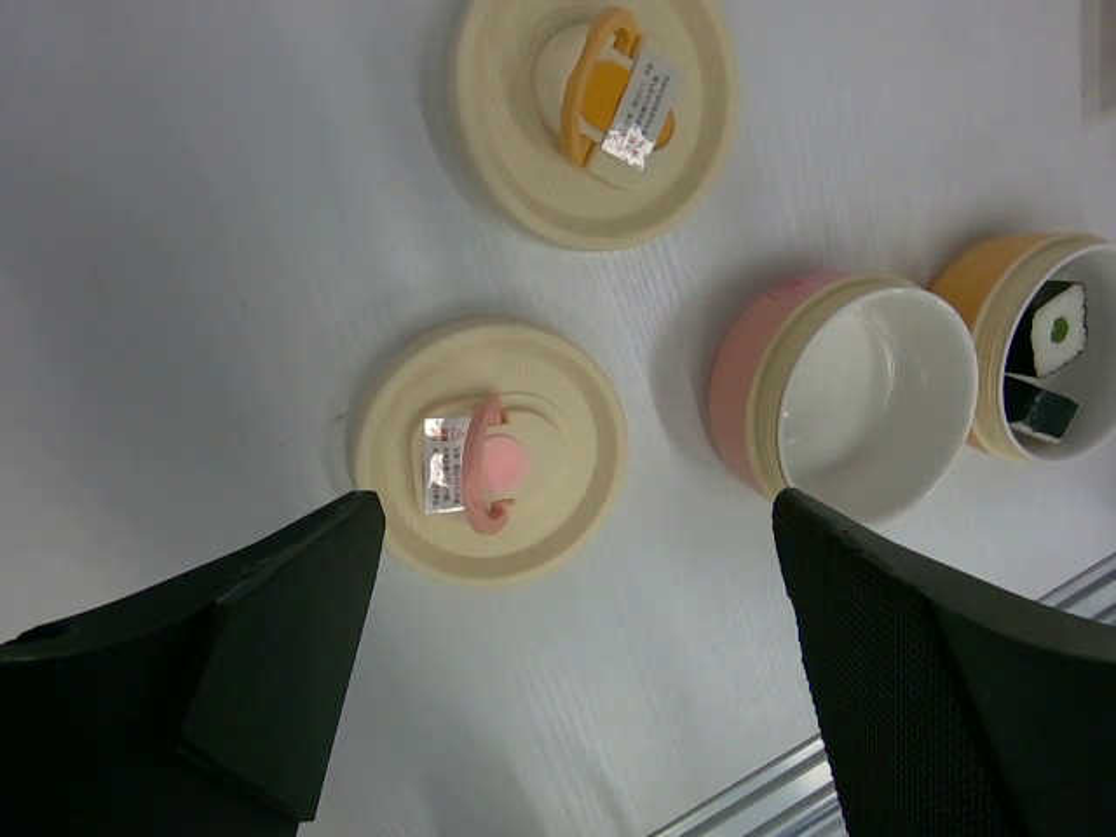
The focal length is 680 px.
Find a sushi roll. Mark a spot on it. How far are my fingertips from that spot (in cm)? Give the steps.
Where the fingertips would meet: pixel (571, 507), depth ≈ 14.9 cm
Sushi roll: pixel (1040, 414), depth ≈ 32.9 cm
Ahead = object depth - fingertip depth = 32.9 - 14.9 = 18.0 cm
Right of the fingertips ≈ 23.0 cm
Down from the fingertips ≈ -2.2 cm
Total distance = √(ahead² + right² + down²) = √(18.0² + 23.0² + (-2.2)²) = 29.3 cm
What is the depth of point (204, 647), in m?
0.081
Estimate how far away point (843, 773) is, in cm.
11.0
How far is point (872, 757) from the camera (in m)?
0.099
